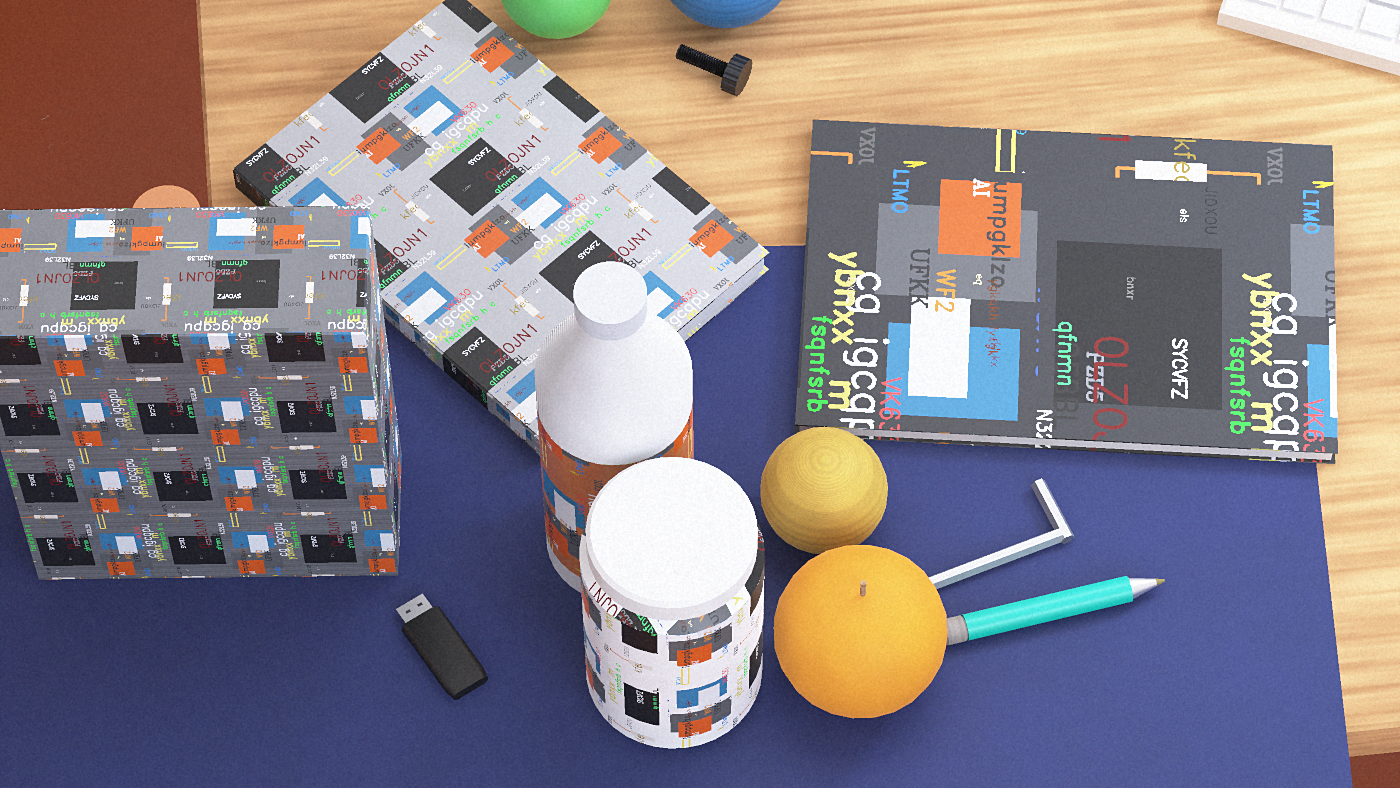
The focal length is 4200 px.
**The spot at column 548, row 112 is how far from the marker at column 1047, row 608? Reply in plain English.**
Between the marker at column 1047, row 608 and the spot at column 548, row 112, the distance is 35 cm.

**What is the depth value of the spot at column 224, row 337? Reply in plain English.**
Along the camera's viewing axis, the spot at column 224, row 337 is 170 cm out.

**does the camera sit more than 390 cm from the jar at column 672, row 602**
no

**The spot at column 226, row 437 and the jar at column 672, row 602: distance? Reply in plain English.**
The spot at column 226, row 437 and the jar at column 672, row 602 are 21 cm apart.

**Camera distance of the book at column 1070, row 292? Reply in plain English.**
The book at column 1070, row 292 sits 194 cm from the camera.

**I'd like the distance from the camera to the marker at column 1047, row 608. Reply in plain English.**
In this image, the depth of the marker at column 1047, row 608 is roughly 186 cm.

